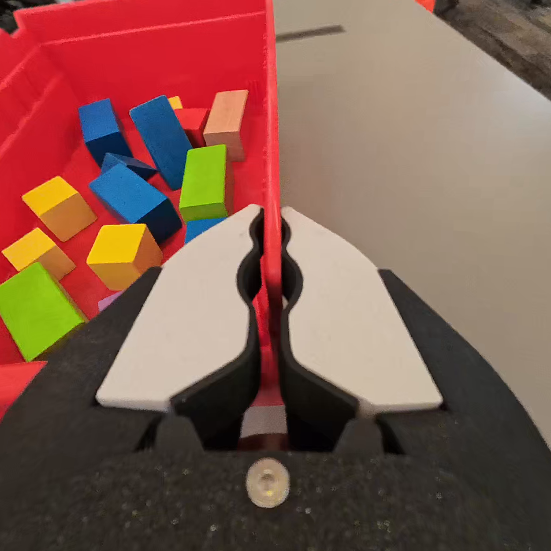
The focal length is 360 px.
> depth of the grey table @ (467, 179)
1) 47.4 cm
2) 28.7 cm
2) 28.7 cm
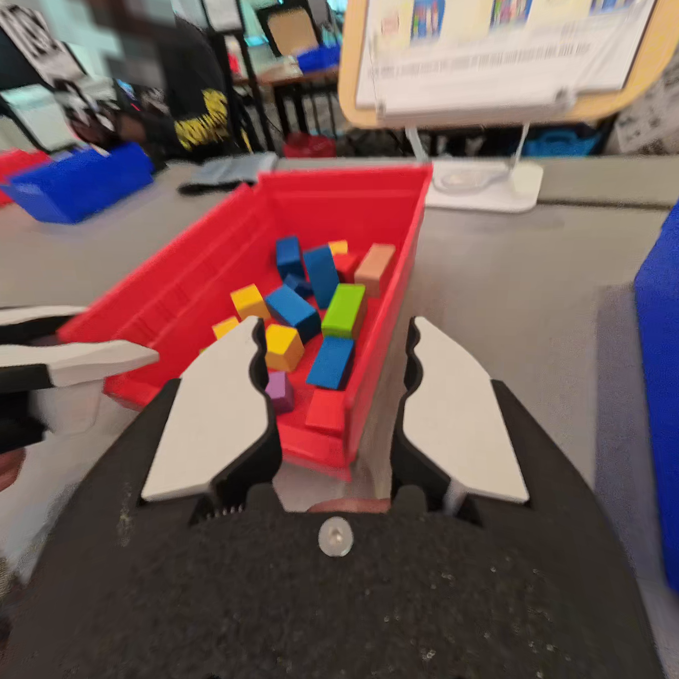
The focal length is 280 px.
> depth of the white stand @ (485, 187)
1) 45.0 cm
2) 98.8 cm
1) 45.0 cm
